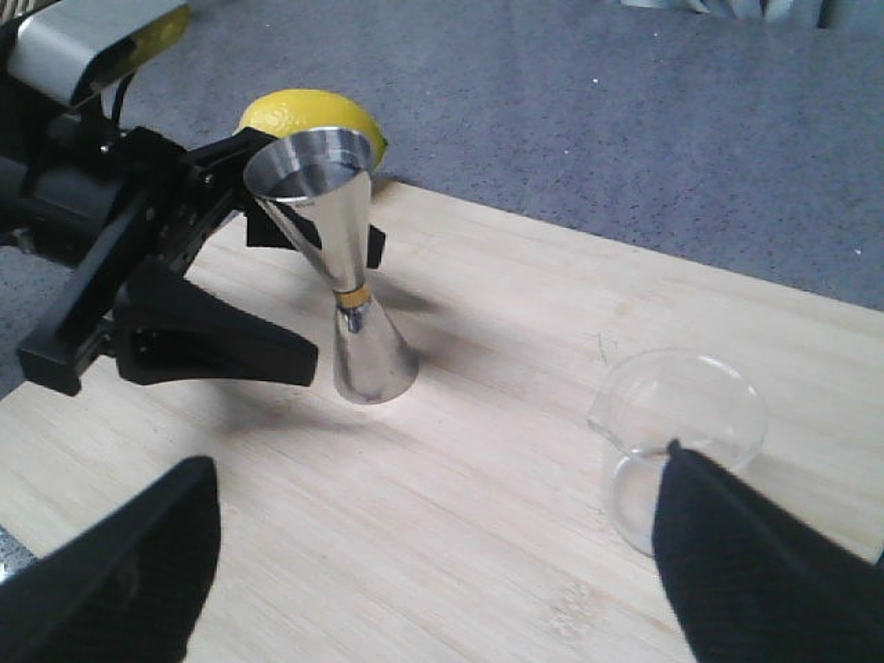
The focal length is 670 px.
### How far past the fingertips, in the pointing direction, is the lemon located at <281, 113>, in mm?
303 mm.

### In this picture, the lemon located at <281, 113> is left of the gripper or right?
Left.

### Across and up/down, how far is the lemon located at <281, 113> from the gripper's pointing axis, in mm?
Left 90 mm, up 43 mm.

